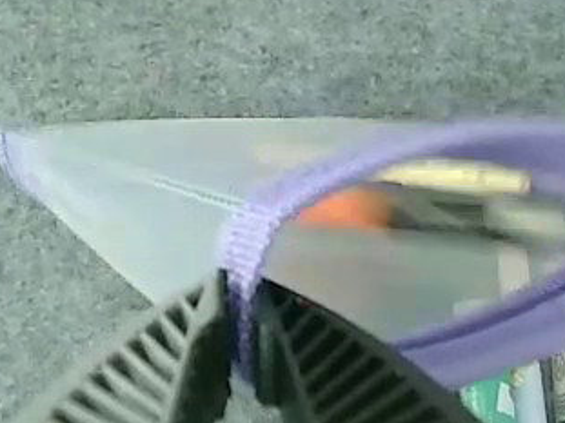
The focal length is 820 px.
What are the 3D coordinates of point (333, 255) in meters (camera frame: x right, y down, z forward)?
(0.019, 0.016, 0.307)

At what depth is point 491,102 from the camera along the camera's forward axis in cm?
35.6

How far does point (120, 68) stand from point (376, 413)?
280 mm

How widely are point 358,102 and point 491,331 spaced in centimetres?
18.5

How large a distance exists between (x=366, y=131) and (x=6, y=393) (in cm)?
17.3

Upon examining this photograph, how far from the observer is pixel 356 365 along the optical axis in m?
0.108

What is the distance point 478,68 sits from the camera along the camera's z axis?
0.361 m

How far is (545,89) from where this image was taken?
1.177ft

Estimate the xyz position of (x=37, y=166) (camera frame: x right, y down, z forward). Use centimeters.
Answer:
(-9.9, -1.8, 33.2)

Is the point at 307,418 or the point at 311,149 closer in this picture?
the point at 307,418

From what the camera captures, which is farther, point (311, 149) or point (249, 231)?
point (311, 149)

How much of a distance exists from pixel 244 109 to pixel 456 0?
11.3 centimetres

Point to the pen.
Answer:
[536,222]

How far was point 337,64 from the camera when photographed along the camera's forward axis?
1.177ft

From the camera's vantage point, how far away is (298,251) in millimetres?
307

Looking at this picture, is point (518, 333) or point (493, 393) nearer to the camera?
point (518, 333)

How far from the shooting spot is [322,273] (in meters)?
0.305

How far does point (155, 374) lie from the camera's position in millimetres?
107
